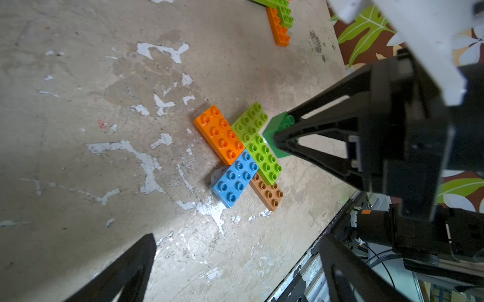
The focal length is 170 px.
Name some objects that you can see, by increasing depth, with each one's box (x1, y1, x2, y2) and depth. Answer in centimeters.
blue toy block: [210, 150, 259, 208], 19.2 cm
orange toy block: [194, 105, 245, 166], 19.2 cm
orange toy block: [250, 173, 283, 212], 23.8 cm
orange toy block: [266, 7, 290, 47], 31.9 cm

